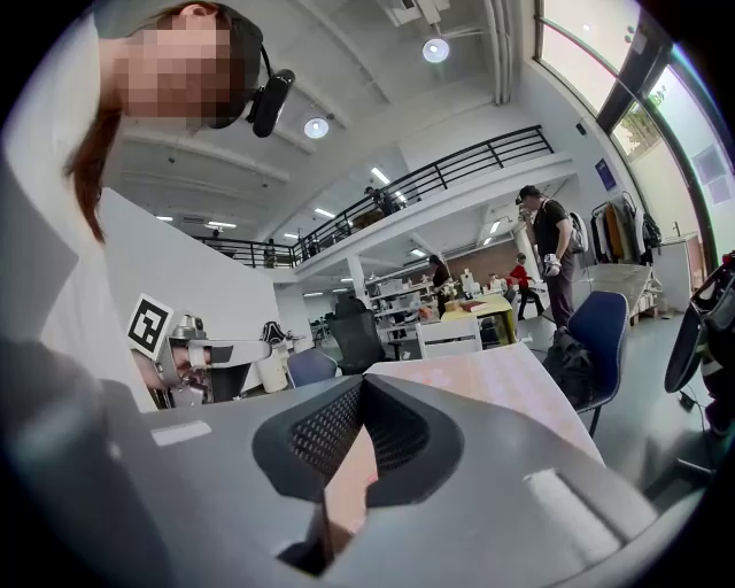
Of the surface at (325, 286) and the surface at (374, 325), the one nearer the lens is the surface at (374, 325).
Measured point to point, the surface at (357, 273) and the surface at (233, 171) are 5.27 m apart.
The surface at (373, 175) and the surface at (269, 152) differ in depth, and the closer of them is the surface at (269, 152).
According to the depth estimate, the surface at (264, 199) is 5.87 m from the camera.
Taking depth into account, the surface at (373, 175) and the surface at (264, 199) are 4.35 m apart.
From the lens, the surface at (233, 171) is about 4.08 m away.
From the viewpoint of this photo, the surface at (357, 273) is 4.24 m away.
